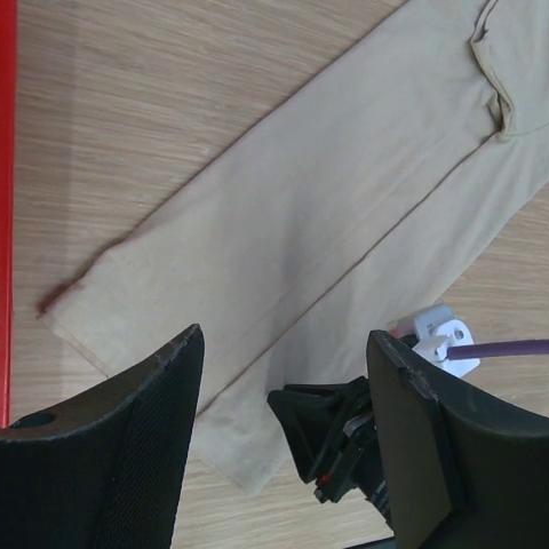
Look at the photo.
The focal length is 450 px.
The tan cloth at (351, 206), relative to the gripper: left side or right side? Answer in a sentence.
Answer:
Aligning the TCP with the tan cloth requires a shift to the right.
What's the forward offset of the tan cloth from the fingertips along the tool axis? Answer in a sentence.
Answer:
Along where the gripper points, the separation between its tips and the tan cloth is 21.4cm.
